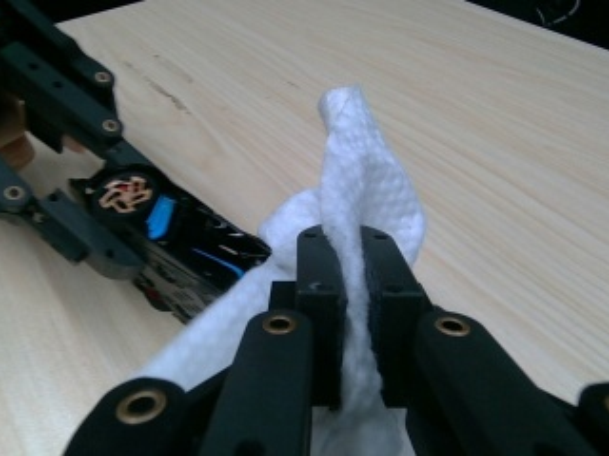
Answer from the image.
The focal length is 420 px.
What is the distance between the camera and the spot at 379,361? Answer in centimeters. The spot at 379,361 sits 7.9cm from the camera.
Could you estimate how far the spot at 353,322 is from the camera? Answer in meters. The z-distance from the camera to the spot at 353,322 is 0.085m.
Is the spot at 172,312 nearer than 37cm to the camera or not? Yes
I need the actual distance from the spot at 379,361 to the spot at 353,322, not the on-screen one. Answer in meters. The Euclidean distance from the spot at 379,361 to the spot at 353,322 measures 0.010m.
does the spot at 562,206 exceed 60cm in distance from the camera No
